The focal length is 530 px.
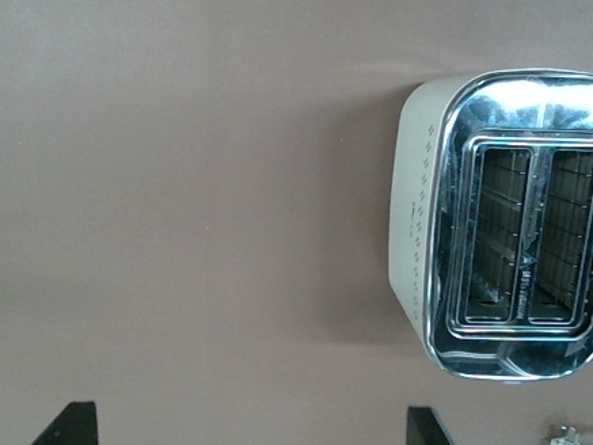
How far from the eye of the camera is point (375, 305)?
1.990 ft

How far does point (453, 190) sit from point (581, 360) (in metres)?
0.184

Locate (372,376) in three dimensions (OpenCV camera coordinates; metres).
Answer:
(0.091, 0.184, 0.627)

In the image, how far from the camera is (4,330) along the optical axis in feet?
1.979

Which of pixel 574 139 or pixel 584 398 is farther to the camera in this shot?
pixel 584 398

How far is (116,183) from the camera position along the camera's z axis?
569 mm

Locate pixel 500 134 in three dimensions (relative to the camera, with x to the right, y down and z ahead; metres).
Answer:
(0.149, -0.064, 0.385)

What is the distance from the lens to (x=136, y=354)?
0.614m

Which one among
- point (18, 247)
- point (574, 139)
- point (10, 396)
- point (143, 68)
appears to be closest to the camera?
point (574, 139)

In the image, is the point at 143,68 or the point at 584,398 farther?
the point at 584,398

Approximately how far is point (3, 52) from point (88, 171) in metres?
0.146

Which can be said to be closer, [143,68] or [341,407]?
[143,68]

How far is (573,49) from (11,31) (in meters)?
0.581

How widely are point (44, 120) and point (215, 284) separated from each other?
0.254 meters

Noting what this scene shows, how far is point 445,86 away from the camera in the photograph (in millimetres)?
441

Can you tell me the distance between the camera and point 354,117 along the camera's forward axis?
558 mm

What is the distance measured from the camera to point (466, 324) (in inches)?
16.68

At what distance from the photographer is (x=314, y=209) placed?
1.901 feet

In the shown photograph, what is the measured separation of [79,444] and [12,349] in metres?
0.554

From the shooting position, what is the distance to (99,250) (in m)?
0.585

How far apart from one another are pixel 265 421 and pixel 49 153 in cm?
39.8

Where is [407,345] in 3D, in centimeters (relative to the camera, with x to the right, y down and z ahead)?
(13.1, 14.5, 61.9)

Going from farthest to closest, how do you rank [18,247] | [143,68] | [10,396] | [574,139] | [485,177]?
[10,396]
[18,247]
[143,68]
[485,177]
[574,139]
